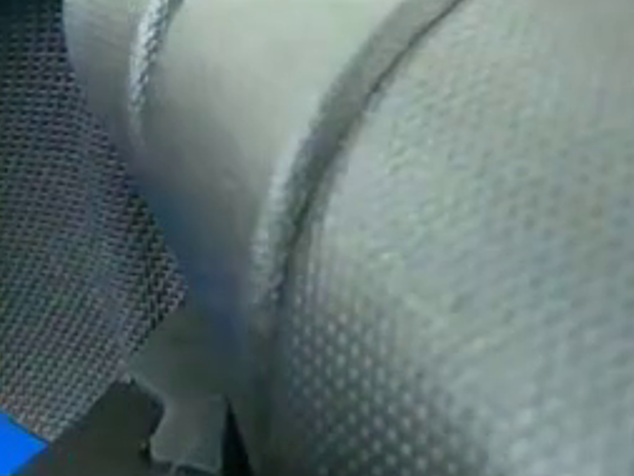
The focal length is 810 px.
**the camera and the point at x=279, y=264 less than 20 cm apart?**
yes

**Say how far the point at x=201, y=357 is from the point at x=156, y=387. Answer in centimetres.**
The distance is about 0.8 cm.

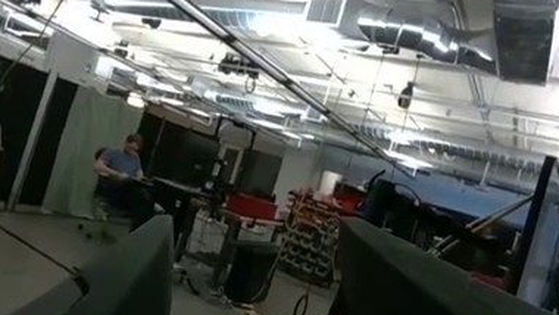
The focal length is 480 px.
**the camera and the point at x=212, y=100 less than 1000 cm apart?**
yes

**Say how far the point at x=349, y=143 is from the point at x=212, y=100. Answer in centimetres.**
The distance is about 174.1 cm.

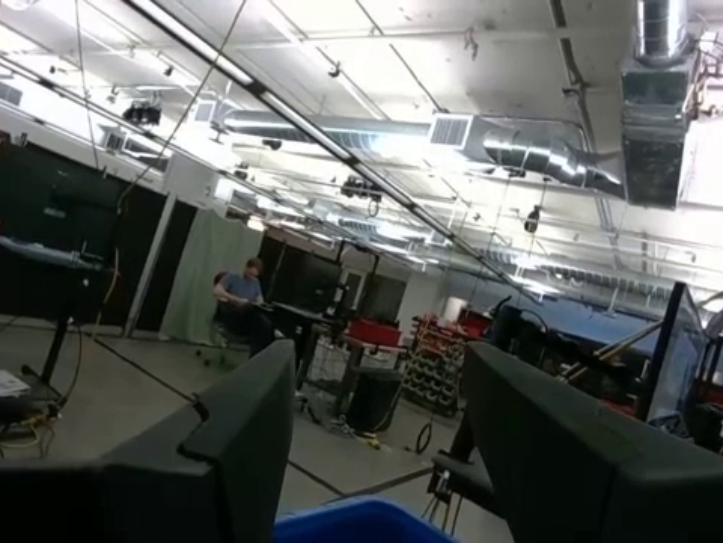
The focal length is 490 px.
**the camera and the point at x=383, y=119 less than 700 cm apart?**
yes

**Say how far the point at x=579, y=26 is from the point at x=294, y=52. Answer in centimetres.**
The distance is about 209.5 cm.

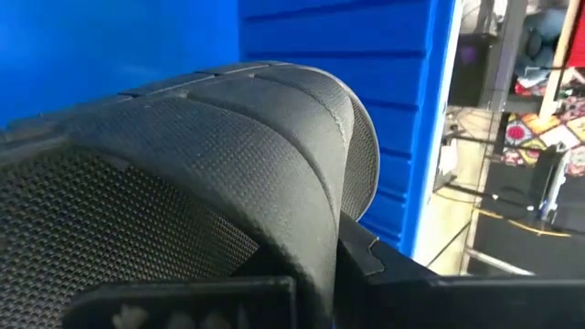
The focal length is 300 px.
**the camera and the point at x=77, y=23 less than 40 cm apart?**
yes

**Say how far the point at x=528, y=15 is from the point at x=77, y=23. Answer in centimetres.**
The distance is about 297.7 cm.

